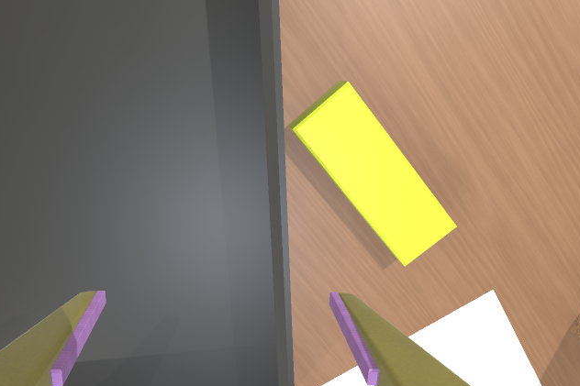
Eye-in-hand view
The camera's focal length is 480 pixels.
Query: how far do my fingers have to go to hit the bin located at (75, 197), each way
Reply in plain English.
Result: Should be 0.078 m to the left, 0.001 m up and 0.124 m forward.
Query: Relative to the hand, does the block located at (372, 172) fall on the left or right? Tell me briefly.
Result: Right, judging by the image.
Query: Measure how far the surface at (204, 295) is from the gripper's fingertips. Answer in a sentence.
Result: That's about 0.141 m.
